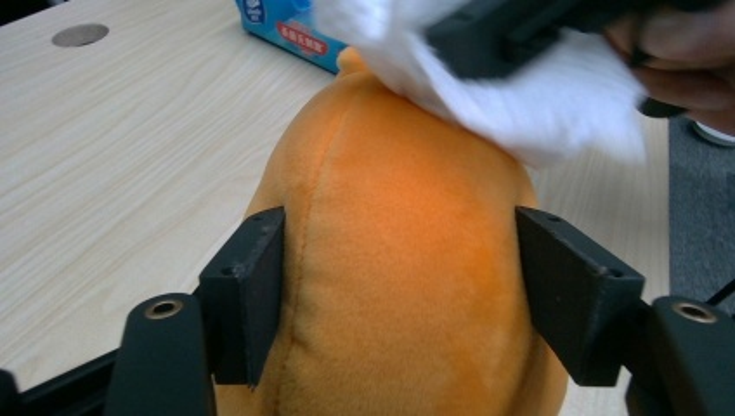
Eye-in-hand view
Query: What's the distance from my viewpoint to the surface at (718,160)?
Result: 114.4 centimetres
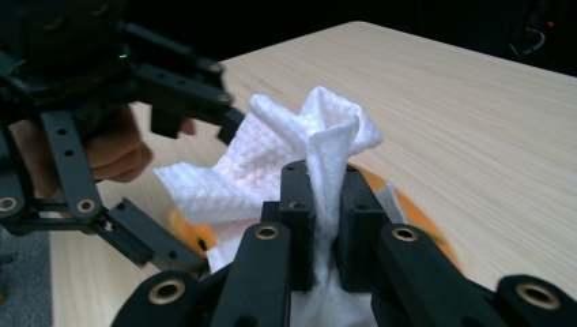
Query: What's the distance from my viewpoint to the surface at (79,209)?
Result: 10.9 centimetres
